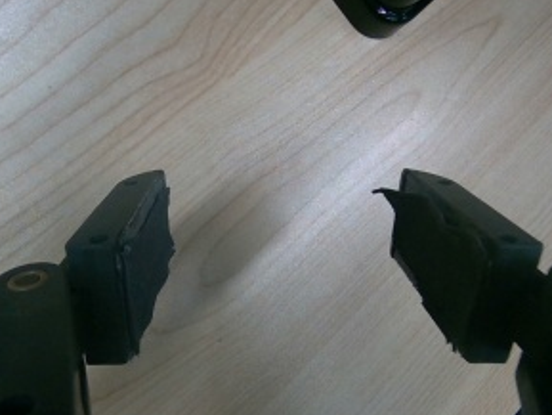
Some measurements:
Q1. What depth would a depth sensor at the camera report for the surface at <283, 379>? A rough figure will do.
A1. About 142 mm.

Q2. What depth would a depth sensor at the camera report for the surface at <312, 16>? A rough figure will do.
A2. About 144 mm.

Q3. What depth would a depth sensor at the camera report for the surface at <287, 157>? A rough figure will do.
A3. About 141 mm.

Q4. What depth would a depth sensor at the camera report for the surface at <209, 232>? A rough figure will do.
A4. About 133 mm.

